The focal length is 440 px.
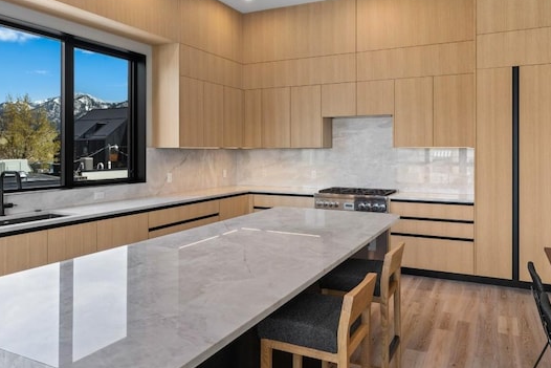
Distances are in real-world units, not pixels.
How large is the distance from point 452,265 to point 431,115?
5.35 feet

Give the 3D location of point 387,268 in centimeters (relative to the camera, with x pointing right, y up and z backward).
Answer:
(56, -43, -222)

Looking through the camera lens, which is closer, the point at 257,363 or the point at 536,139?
the point at 257,363

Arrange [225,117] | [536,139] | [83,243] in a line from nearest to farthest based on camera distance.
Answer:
[83,243] < [536,139] < [225,117]

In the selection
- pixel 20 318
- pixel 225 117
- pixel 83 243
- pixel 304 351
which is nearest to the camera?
pixel 20 318

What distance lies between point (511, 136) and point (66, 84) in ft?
13.9

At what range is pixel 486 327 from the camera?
132 inches

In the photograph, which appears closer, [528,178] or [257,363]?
[257,363]

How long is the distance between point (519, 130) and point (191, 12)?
363 cm

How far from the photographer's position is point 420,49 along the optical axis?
489 centimetres

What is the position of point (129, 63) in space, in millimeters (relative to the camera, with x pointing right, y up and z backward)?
(-1595, 1315, -4874)

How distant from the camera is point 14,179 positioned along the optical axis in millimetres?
3655

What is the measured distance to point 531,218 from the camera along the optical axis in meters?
4.18

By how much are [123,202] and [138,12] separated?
183cm

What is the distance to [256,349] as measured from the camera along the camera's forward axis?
1962 mm

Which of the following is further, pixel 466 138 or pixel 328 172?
pixel 328 172

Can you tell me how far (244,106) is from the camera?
598cm

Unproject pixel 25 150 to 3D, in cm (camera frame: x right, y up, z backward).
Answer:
(-214, 29, -383)

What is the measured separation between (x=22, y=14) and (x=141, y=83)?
1441mm

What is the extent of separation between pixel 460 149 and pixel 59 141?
4213 mm

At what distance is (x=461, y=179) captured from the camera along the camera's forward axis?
5.04 metres

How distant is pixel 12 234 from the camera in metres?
2.96

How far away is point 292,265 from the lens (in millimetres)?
1898
